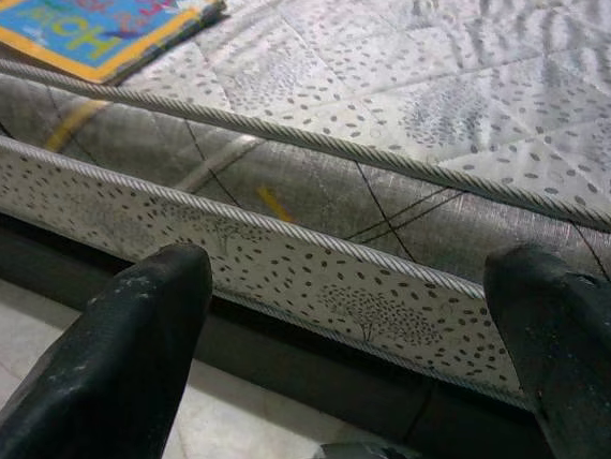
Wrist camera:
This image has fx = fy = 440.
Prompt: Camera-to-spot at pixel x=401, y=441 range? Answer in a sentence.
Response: The depth is 54.5 cm.

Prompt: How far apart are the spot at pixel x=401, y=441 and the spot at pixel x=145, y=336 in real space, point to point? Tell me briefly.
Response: Roughly 56.2 cm.

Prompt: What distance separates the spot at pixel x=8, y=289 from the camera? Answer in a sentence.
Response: That's 74.4 cm.

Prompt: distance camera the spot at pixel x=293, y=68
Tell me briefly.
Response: Around 40.7 cm.

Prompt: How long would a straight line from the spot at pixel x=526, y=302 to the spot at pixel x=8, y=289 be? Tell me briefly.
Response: Just about 85.9 cm.

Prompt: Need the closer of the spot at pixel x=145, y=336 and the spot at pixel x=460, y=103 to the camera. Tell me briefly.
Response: The spot at pixel x=145, y=336, I think.

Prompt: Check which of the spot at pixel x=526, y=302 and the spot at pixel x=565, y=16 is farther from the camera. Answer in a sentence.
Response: That's the spot at pixel x=565, y=16.

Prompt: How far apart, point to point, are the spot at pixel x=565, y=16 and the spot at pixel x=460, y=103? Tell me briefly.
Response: roughly 24.0 cm

